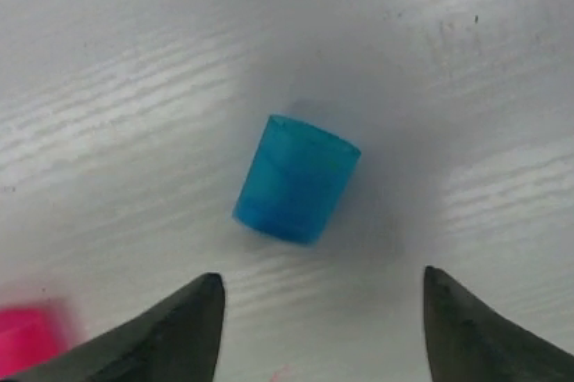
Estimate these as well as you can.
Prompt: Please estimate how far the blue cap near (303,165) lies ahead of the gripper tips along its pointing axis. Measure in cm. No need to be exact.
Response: 2 cm

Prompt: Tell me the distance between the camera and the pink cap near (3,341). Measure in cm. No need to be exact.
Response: 16 cm

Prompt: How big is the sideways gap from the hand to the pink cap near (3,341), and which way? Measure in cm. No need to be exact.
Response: left by 10 cm

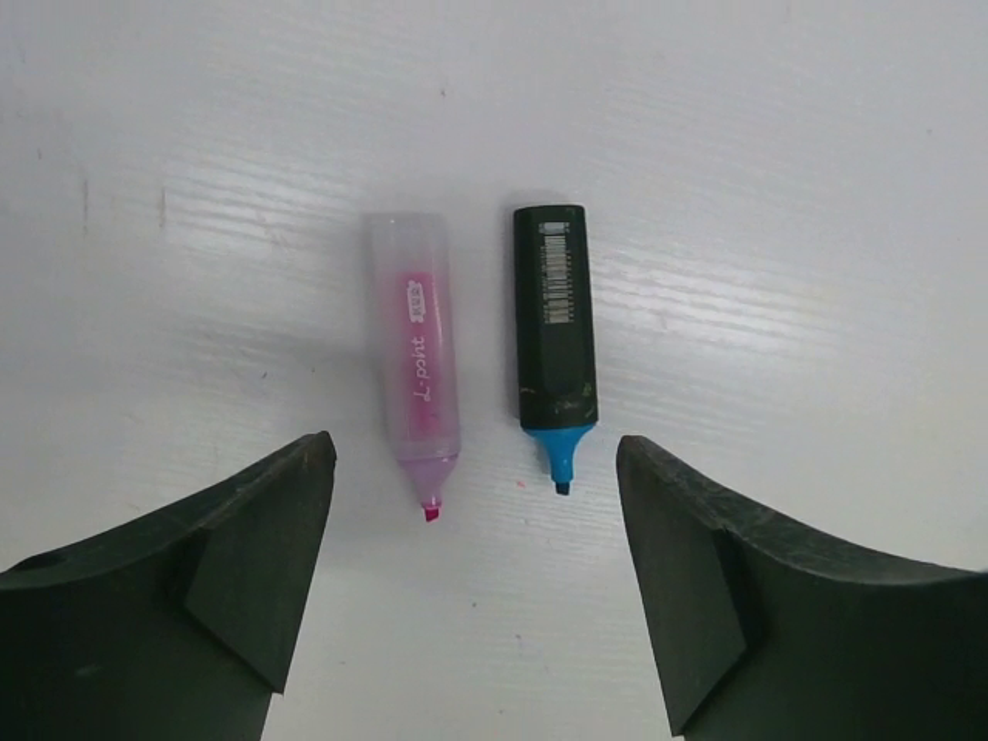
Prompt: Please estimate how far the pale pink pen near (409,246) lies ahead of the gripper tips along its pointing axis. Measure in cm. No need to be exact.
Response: 7 cm

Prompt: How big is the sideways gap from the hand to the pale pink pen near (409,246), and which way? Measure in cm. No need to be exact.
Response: left by 2 cm

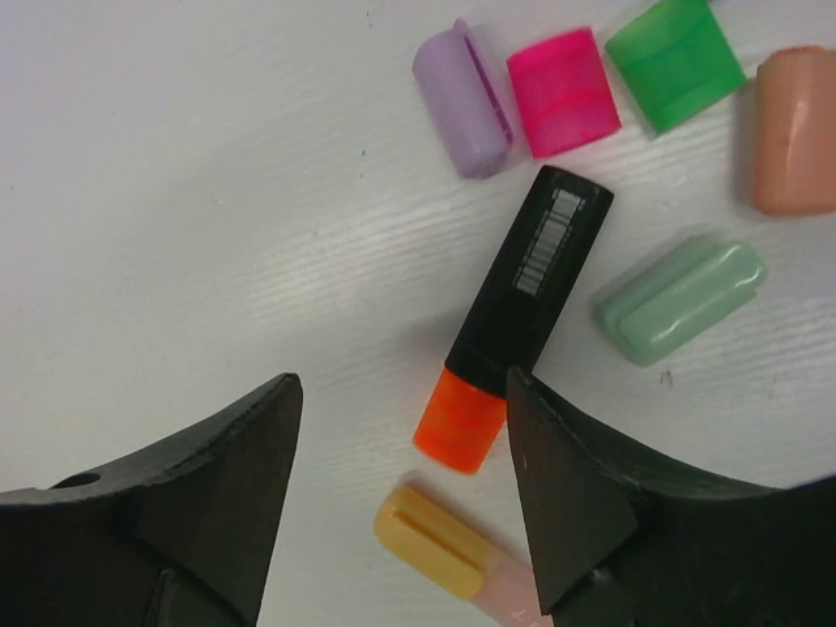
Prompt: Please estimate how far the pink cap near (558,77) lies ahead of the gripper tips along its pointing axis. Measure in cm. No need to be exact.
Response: 7 cm

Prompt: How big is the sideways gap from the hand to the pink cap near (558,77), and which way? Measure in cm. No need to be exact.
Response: right by 5 cm

